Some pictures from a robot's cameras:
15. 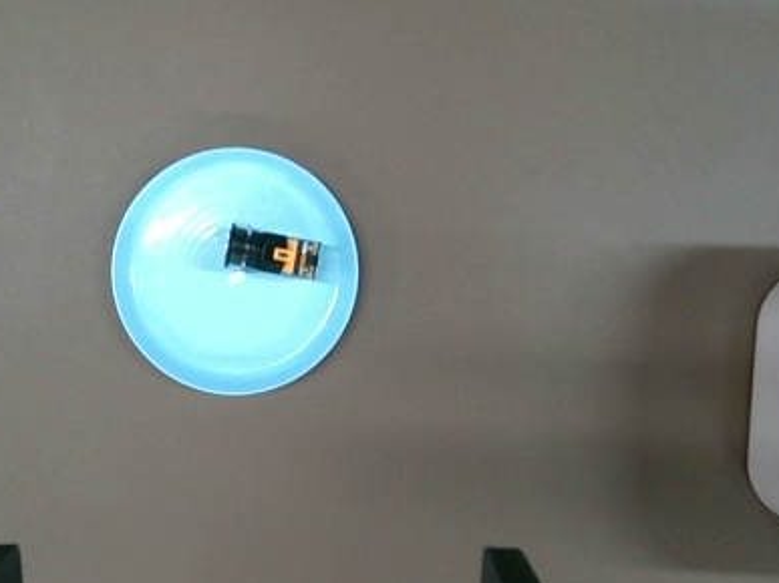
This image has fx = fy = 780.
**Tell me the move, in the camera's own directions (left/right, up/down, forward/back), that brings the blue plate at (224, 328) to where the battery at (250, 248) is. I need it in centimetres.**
right 2.2; up 6.0; back 3.2

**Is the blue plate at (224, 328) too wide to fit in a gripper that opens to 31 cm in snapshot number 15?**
no

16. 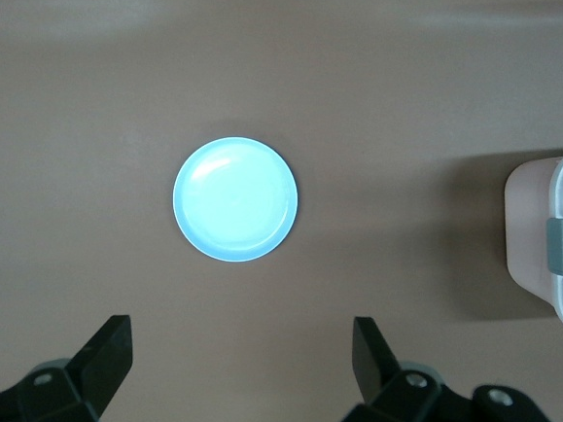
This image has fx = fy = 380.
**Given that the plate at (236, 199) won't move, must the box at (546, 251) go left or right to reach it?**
left

